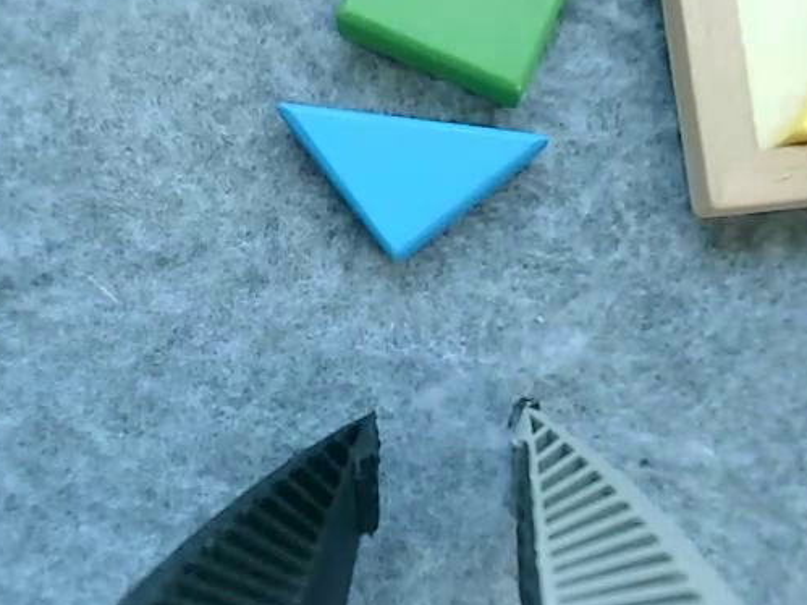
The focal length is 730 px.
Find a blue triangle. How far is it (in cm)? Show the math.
Location: (414, 165)
Edges: (395, 259), (413, 118)
Size in the image = √((413 - 395)² + (259 - 118)²) = 142 px
True size ≈ 2.4 cm
Distance = focal length · true size / size in the image = 730 · 2.4 / 142 = 12.3 cm
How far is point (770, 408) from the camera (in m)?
0.13
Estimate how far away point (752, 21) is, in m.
0.12
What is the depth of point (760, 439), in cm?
12.7
